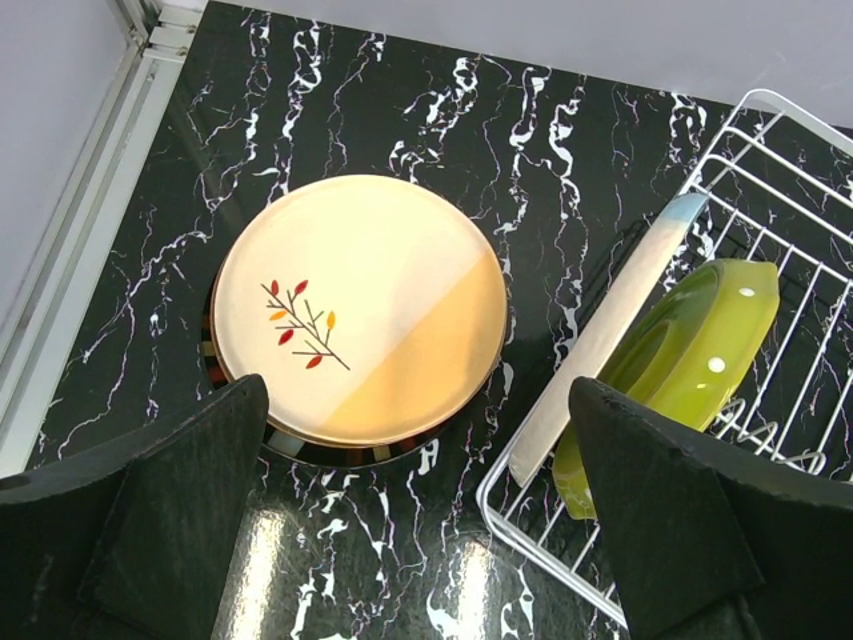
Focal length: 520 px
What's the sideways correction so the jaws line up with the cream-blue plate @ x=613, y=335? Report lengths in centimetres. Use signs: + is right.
+8.4
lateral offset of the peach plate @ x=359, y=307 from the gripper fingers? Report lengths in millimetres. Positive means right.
-49
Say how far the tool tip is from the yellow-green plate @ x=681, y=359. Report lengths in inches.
6.4
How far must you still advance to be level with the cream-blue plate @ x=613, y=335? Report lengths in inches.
2.6
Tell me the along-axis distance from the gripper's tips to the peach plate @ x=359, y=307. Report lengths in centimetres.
17.2
